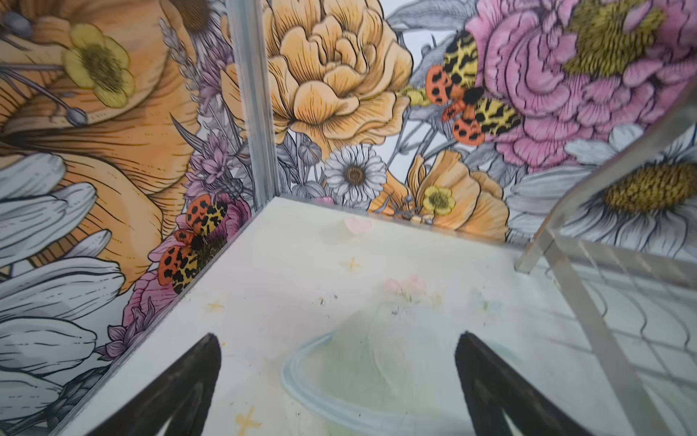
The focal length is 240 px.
**Give me the depth of point 473,245.**
Somewhere near 0.435 metres.

**Depth-wise, point 521,352 or point 375,186: which comes first?**
It looks like point 521,352 is nearer.

**Could you estimate how far point 295,331 is from the camera?**
Its depth is about 0.299 metres.

**Quick one: depth of point 354,421?**
The depth is 0.233 metres.

**Say whether point 437,361 sits closer to the lens than point 428,93 does. Write 1 for yes and 0 for no.**
1

